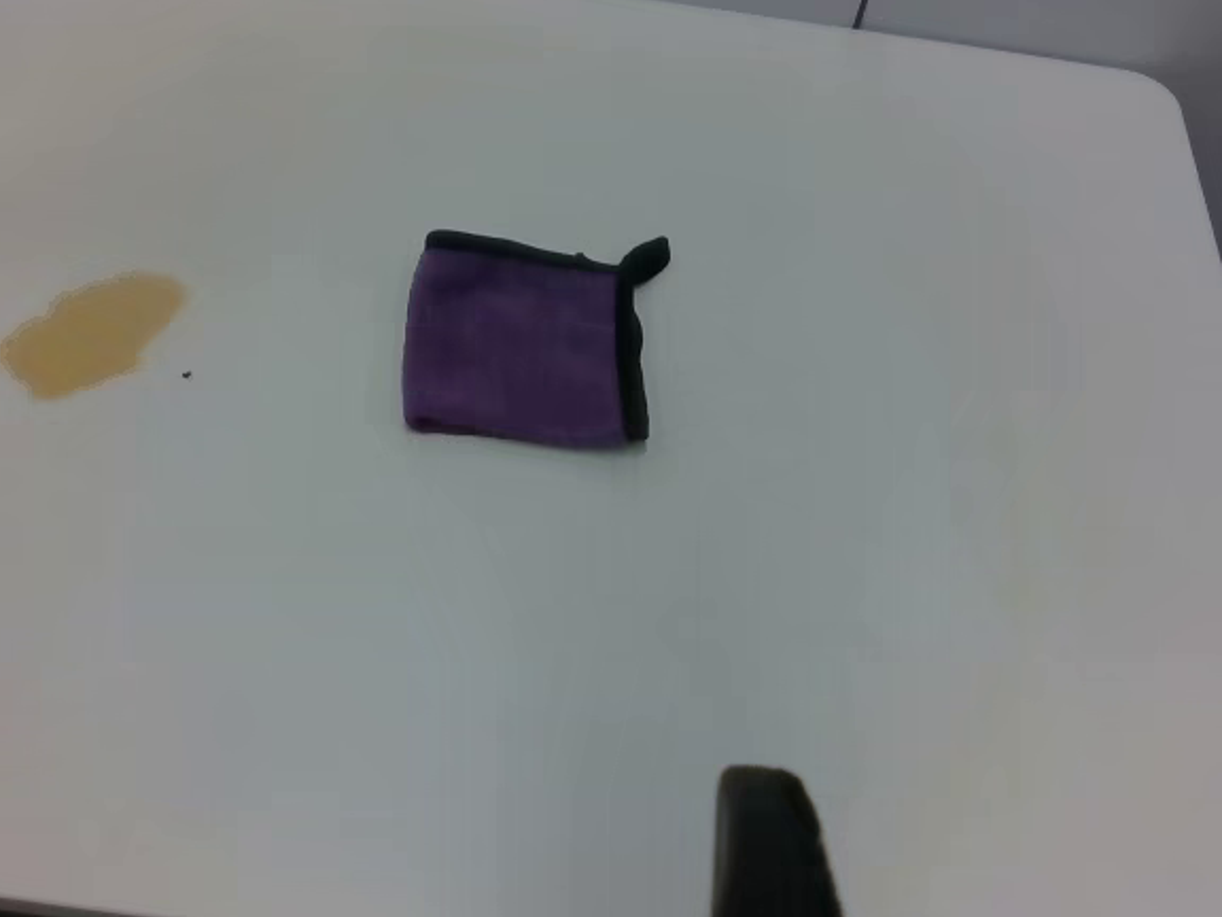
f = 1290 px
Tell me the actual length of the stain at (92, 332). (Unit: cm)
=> About 8.8 cm.
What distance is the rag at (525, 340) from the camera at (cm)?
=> About 60.8 cm.
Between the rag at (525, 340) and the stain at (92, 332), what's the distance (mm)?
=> About 201 mm.
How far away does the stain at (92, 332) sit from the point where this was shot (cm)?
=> About 60.5 cm.
